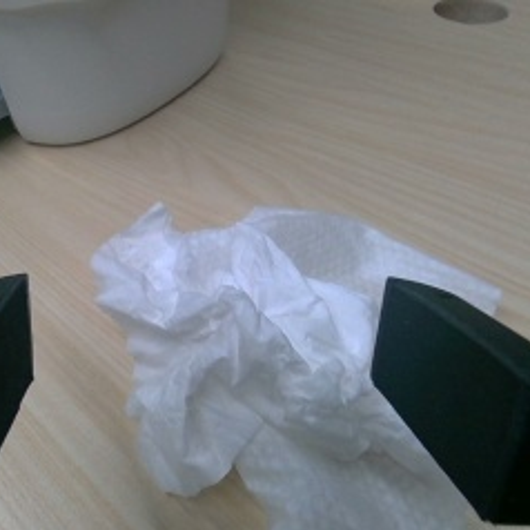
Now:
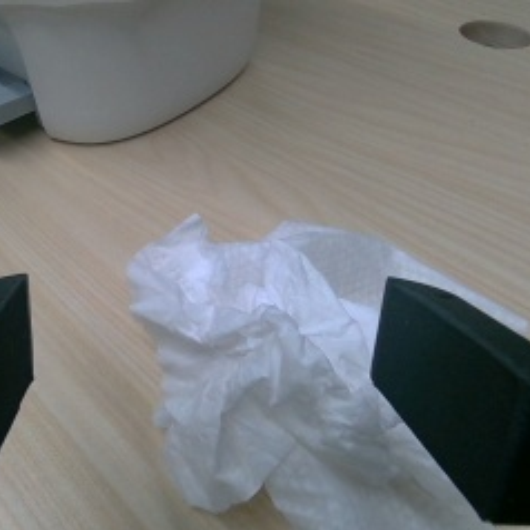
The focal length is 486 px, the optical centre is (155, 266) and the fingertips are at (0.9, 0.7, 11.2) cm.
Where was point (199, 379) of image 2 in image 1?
[167, 366]
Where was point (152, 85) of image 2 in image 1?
[122, 83]
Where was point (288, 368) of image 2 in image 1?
[245, 346]
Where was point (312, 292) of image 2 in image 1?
[278, 273]
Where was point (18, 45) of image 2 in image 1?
out of view
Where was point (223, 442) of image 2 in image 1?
[191, 425]
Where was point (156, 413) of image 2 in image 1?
[129, 402]
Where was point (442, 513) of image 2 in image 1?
[416, 485]
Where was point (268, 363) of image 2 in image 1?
[227, 343]
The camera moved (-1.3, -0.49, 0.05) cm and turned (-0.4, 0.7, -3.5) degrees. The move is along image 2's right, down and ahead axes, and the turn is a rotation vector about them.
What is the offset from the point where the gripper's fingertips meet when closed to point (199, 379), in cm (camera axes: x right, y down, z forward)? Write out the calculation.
Match in image 1: (167, 366)
Lens distortion: small
With the camera's turn undone = (167, 366) rotated by (0.4, -0.7, 3.5) degrees = (155, 363)
Parallax in x = 155 − 199 = -44 px
Pixels from centre = 155 − 155 = 0 px
Depth = (focal length × move right − pixels from centre × move ahead) ÷ parallax = (486 × (-1.3) − 0 × 0.05) ÷ (-44) = (-631.8 − 0) ÷ (-44) = -631.8 ÷ (-44) = 14.4 cm
Right of the camera = (x − centre x) × depth ÷ focal length = (199 − 155) × 14.4 ÷ 486 = 1.3 cm
Down from the camera = (y − centre y) × depth ÷ focal length = (379 − 266) × 14.4 ÷ 486 = 3.3 cm
From the fingertips = (right, down, depth) − fingertips = (1.3, 3.3, 14.4) − (0.9, 0.7, 11.2) = (0.4, 2.6, 3.2) cm
Between the fingers? no
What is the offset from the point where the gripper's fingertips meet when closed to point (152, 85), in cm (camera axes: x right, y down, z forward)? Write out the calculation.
Match in image 1: (122, 83)
Lens distortion: small
With the camera's turn undone = (122, 83) rotated by (0.4, -0.7, 3.5) degrees = (127, 77)
Parallax in x = 127 − 152 = -25 px
Pixels from centre = 127 − 155 = -28 px
Depth = (focal length × move right − pixels from centre × move ahead) ÷ parallax = (486 × (-1.3) − (-28) × 0.05) ÷ (-25) = (-631.8 − (-1.4)) ÷ (-25) = -630.4 ÷ (-25) = 25.2 cm
Right of the camera = (x − centre x) × depth ÷ focal length = (152 − 155) × 25.2 ÷ 486 = -0.2 cm
Down from the camera = (y − centre y) × depth ÷ focal length = (85 − 266) × 25.2 ÷ 486 = -9.4 cm
From the fingertips = (right, down, depth) − fingertips = (-0.2, -9.4, 25.2) − (0.9, 0.7, 11.2) = (-1.1, -10.1, 14.0) cm
Between the fingers? no
